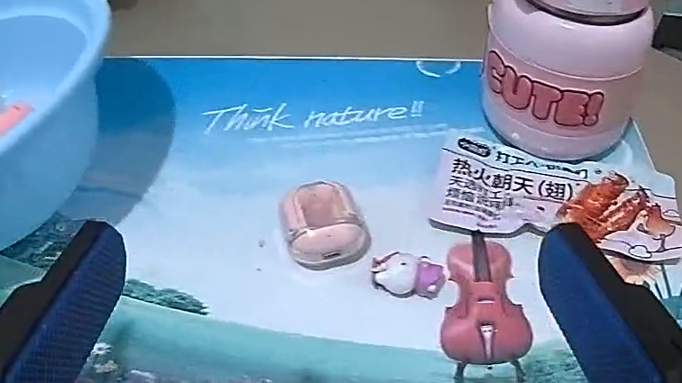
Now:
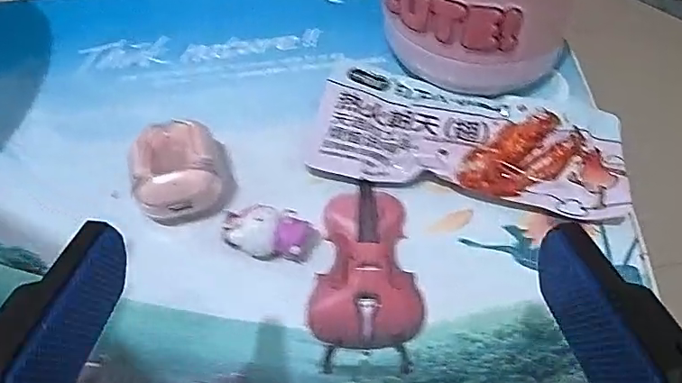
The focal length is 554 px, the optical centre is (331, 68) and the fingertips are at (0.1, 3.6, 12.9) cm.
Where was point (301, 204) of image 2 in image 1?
[430, 251]
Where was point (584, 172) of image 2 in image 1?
[648, 223]
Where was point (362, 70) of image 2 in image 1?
[468, 140]
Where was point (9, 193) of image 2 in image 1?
[153, 240]
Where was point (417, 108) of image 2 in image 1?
[515, 172]
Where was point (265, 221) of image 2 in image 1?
[408, 265]
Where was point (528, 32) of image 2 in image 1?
[606, 111]
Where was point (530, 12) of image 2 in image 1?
[610, 95]
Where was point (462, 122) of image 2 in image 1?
[551, 183]
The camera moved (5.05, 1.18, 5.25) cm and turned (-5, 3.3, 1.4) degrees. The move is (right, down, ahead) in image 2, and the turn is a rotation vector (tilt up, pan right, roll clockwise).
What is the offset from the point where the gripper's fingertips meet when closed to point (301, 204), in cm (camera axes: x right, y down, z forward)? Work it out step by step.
Same point in image 1: (430, 251)
Lens distortion: small
Corrected for the turn = (430, 251) rotated by (5, -3.3, -1.4) degrees = (399, 195)
Disparity in x = 399 − 301 = 98 px
Pixels from centre = 399 − 331 = 68 px
Depth = (focal length × move right − pixels from centre × move ahead) ÷ disparity = (554 × 5.05 − 68 × 5.25) ÷ 98 = (2797.7 − 357) ÷ 98 = 2440.7 ÷ 98 = 24.9 cm
Right of the camera ≈ -1.4 cm
Down from the camera ≈ 6.3 cm
From the fingertips = (right, down, depth) − fingertips = (-1.4, 6.3, 24.9) − (0.1, 3.6, 12.9) = (-1.5, 2.7, 12.0) cm
Would the fingertips close on that exact spot? no
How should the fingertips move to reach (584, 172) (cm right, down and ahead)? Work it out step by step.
Same point in image 1: (648, 223)
Lens distortion: too large to triangulate
Estimated depth ≈ 23.1 cm
Right of the camera ≈ 11.5 cm
Down from the camera ≈ 4.8 cm
From the fingertips = (right, down, depth) − fingertips = (11.5, 4.8, 23.1) − (0.1, 3.6, 12.9) = (11.4, 1.2, 10.2) cm
Would the fingertips close on that exact spot? no
